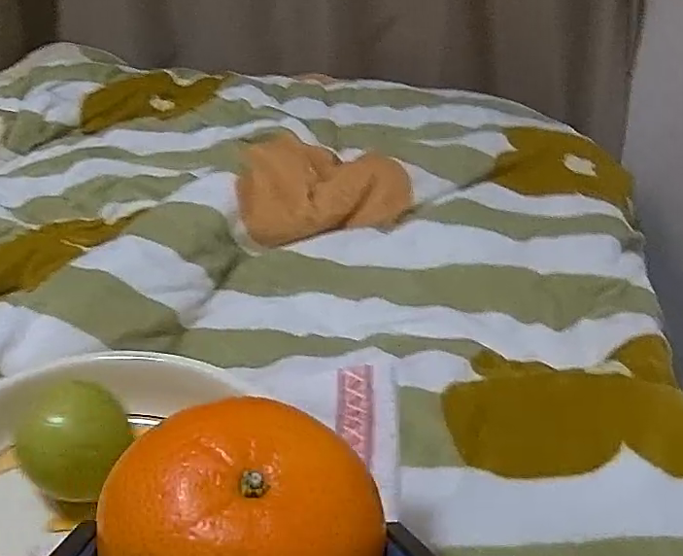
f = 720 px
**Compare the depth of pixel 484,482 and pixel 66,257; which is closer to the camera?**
pixel 484,482

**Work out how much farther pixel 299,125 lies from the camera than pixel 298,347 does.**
approx. 13.2 inches

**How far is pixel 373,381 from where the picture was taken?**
approx. 15.4 inches

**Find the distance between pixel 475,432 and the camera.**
approx. 20.0 inches

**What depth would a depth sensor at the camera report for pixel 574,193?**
approx. 36.4 inches

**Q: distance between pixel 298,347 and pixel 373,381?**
approx. 11.9 inches

